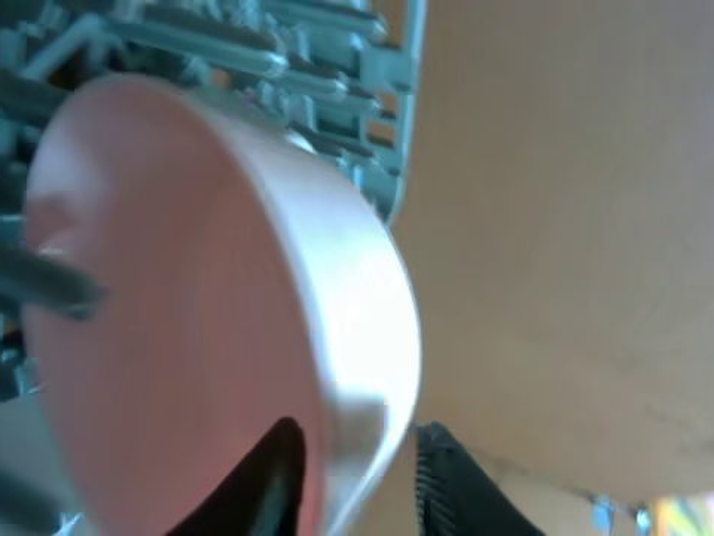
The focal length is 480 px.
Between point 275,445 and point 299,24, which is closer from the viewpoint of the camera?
point 275,445

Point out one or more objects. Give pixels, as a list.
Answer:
- bowl [213, 283]

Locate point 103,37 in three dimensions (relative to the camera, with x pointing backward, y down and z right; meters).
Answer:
(-0.200, -0.095, -0.105)

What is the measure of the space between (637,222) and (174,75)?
42.9cm

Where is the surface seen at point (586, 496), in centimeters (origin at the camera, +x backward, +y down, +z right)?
(-123.9, 59.4, 59.8)

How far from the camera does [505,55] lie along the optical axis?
0.389 meters

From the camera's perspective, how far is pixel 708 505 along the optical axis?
4.097 feet

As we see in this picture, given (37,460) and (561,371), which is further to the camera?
(561,371)

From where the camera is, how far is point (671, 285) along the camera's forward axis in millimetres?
509

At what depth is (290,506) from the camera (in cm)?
7.7

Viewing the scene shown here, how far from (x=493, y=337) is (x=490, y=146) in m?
0.379

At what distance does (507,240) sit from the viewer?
0.565m

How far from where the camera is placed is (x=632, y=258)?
50.2cm

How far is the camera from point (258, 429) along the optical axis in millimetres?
142

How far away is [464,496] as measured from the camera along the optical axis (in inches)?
2.49

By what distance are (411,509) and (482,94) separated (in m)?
1.150

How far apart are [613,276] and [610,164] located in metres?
0.159

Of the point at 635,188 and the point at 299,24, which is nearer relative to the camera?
the point at 299,24
